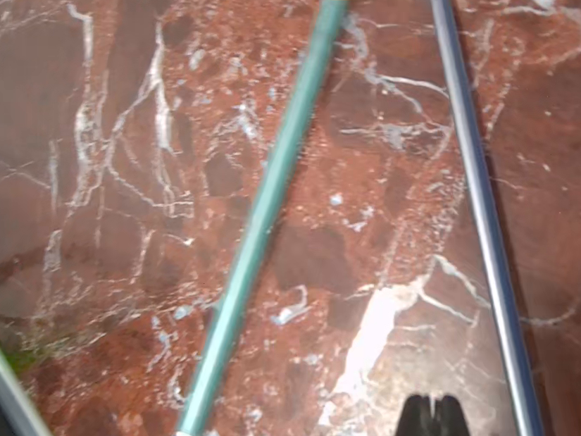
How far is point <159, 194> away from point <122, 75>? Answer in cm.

approx 5.8 cm

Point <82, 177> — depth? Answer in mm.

That's 240 mm.

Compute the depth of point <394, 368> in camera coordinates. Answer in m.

Somewhere near 0.151 m.

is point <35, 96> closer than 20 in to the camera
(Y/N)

Y

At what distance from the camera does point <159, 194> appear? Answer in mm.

I'd say 214 mm.

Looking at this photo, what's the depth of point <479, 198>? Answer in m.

Around 0.135 m.

